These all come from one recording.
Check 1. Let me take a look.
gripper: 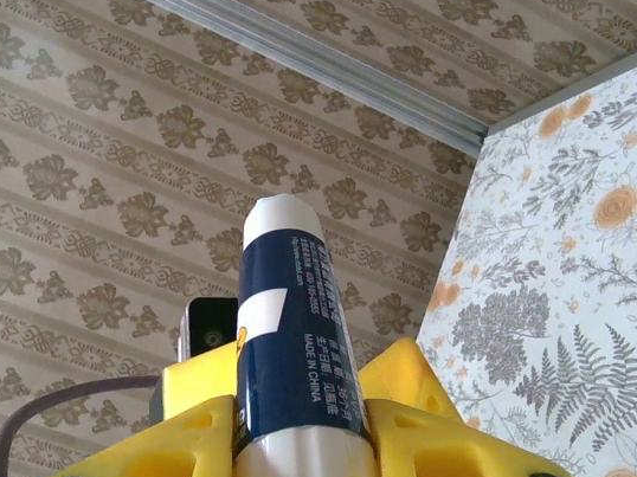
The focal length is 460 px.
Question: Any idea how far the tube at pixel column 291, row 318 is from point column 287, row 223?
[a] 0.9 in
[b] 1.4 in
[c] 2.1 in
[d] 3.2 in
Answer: b

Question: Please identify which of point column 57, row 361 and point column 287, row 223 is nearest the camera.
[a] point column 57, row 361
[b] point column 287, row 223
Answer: b

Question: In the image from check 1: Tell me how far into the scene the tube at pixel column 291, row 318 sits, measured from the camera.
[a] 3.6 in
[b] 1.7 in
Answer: a

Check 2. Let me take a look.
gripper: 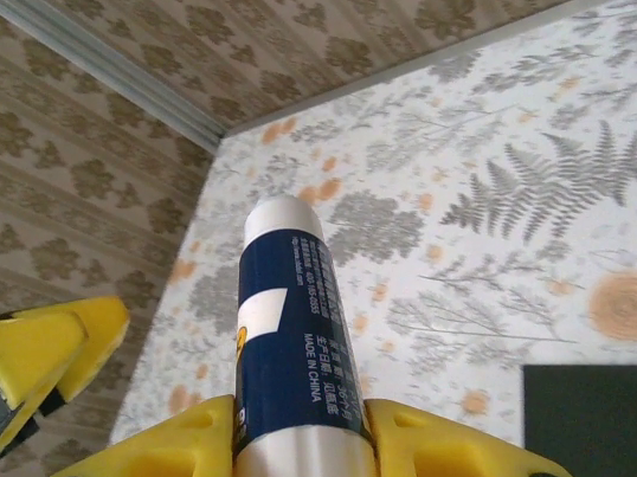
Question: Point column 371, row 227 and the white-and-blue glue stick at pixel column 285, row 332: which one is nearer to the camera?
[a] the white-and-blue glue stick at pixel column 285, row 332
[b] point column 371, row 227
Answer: a

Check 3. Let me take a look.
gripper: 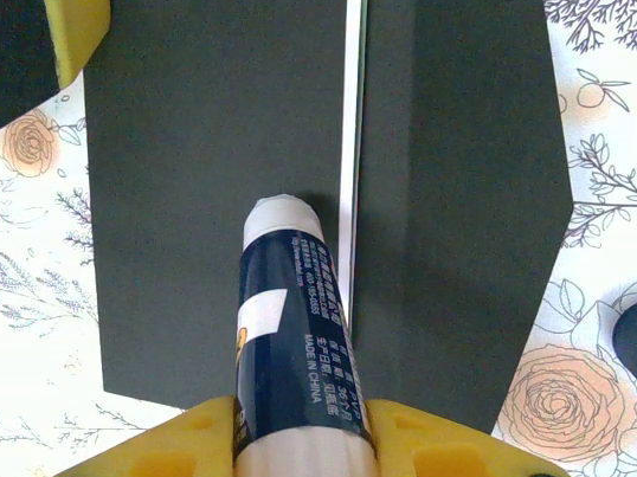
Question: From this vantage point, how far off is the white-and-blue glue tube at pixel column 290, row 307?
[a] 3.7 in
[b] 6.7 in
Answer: a

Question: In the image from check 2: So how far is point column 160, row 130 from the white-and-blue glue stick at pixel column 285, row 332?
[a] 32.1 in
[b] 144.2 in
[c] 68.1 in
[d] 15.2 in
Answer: a

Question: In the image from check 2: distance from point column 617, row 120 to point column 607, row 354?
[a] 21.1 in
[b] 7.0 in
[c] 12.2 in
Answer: b

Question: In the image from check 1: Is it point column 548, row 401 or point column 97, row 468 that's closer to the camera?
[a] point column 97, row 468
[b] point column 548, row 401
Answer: a

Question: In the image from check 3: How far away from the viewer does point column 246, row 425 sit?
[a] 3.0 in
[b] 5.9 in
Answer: a

